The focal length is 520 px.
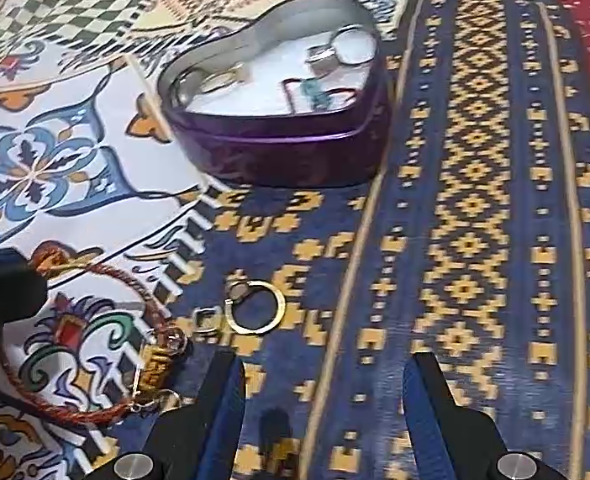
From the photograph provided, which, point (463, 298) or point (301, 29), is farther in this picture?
point (301, 29)

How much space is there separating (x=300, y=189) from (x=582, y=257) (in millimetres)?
106

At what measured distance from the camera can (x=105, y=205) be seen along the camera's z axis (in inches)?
8.55

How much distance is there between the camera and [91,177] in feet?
0.734

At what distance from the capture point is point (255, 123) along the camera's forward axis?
18.3 cm

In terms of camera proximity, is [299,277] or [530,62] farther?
[530,62]

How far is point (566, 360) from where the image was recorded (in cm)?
12.8

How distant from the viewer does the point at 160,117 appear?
9.94 inches

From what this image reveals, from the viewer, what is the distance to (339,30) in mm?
236

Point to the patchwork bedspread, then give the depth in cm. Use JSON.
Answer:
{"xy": [545, 273], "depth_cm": 14.8}

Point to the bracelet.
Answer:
(81, 408)

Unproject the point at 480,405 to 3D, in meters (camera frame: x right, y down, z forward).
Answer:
(0.049, 0.044, 0.128)

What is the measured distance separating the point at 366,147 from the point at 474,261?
0.057 meters

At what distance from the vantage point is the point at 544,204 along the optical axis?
0.539 ft

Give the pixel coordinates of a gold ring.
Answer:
(257,307)

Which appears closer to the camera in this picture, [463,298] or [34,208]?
[463,298]

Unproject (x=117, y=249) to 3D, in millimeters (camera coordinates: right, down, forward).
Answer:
(-71, 4, 201)

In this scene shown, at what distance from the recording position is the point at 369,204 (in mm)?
185

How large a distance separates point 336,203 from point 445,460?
0.121 metres

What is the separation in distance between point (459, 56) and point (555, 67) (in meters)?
0.046
